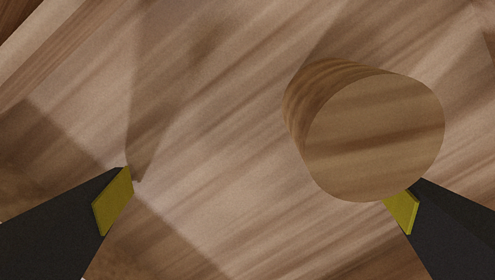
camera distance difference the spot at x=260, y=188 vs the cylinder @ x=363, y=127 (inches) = 2
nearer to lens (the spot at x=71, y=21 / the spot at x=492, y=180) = spot at x=71, y=21
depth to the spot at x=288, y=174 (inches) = 4
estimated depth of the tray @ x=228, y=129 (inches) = 4
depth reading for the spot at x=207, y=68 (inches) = 4
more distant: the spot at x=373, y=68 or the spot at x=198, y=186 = spot at x=198, y=186
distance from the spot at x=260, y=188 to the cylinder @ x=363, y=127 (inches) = 2
